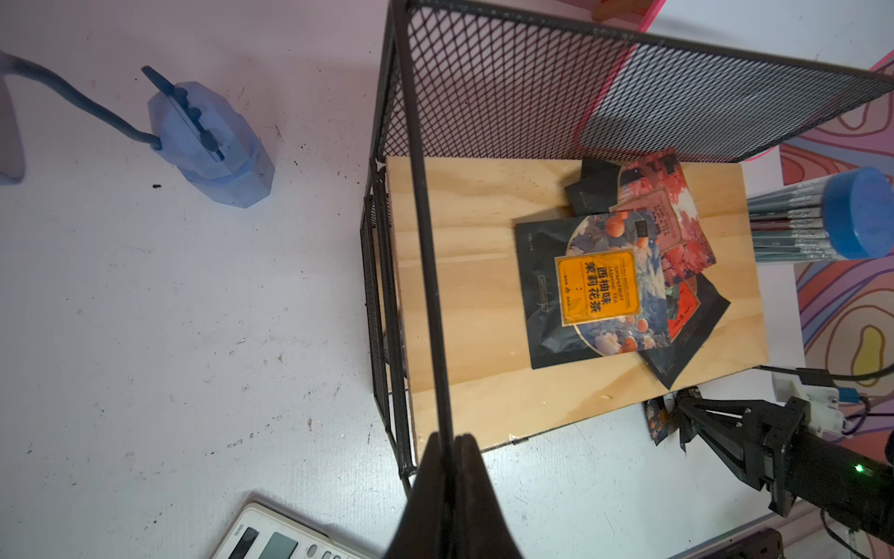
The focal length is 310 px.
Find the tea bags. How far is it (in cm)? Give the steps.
Location: (594, 290)
Edges: (584, 217), (601, 355)
Apparent size = sqrt((601 - 584)^2 + (355 - 217)^2) = 139 px
True size: about 8.0 cm
Distance = focal length * true size / apparent size = 310 * 8.0 / 139 = 17.8 cm
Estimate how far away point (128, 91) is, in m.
0.277
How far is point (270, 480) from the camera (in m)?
0.275
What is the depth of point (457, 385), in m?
0.163
